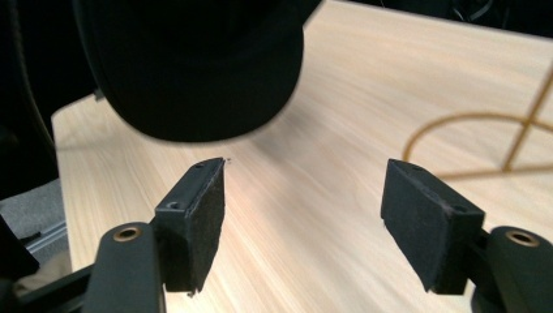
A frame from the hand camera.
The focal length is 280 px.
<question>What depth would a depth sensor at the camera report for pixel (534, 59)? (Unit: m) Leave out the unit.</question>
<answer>0.345</answer>
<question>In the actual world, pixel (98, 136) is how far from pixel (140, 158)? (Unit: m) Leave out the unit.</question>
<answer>0.109</answer>
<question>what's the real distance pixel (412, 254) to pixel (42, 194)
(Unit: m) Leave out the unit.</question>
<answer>1.812</answer>
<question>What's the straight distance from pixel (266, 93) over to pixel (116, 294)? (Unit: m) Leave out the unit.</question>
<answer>0.197</answer>
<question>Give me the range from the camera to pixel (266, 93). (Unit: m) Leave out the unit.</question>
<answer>0.229</answer>
